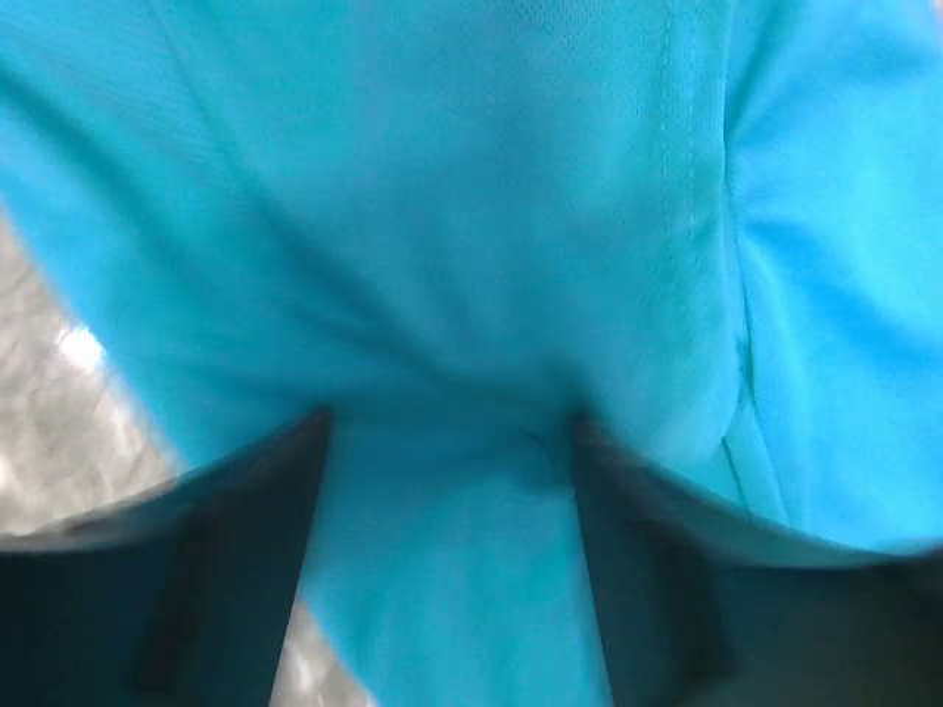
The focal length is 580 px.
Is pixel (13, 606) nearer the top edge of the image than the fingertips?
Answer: No.
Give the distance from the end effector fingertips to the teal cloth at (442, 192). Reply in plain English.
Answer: Around 0.058 meters to the teal cloth at (442, 192).
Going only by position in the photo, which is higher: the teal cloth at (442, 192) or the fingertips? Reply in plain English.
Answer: In the photo, the teal cloth at (442, 192) appears higher than the fingertips.
